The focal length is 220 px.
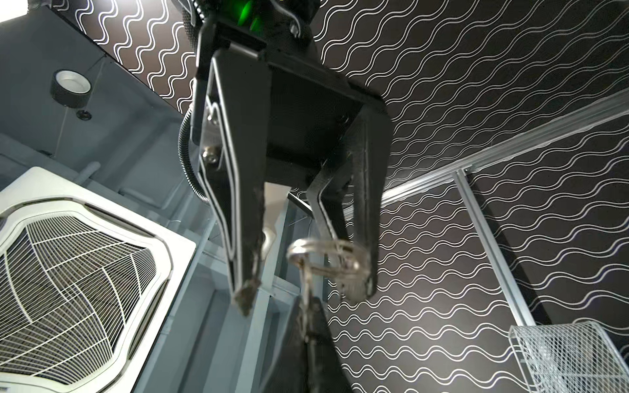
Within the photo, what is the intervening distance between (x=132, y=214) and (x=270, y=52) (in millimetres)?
1596

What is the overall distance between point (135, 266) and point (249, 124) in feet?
4.954

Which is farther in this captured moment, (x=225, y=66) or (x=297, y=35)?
(x=297, y=35)

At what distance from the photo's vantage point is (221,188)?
0.100m

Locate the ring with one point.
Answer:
(308, 246)

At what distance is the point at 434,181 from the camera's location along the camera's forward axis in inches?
29.58

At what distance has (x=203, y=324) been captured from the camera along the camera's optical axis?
1.898 metres

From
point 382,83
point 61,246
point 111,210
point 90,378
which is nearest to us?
point 382,83

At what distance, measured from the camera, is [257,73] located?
0.273 ft

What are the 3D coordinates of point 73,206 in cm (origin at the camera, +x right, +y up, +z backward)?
(-122.4, -11.1, -114.2)

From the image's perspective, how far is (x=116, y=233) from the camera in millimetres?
1206

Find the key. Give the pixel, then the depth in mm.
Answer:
(307, 295), 89 mm

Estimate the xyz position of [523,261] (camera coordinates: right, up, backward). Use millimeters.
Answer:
(510, -174, -523)

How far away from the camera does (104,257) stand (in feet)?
3.681

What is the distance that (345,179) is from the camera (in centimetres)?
12.4

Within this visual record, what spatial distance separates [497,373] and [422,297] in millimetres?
189

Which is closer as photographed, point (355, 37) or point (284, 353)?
point (284, 353)

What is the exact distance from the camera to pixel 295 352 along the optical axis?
0.210 ft

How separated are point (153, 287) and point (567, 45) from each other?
5.827 feet
